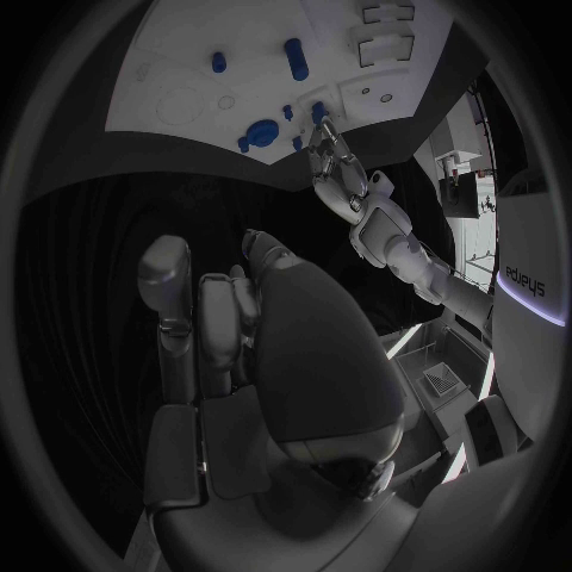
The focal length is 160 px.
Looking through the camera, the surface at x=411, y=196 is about 99 centimeters away.
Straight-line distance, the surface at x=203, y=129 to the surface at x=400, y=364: 323 centimeters.
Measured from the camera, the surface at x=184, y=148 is 22 centimeters away.
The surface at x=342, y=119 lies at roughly 24 centimeters from the camera.
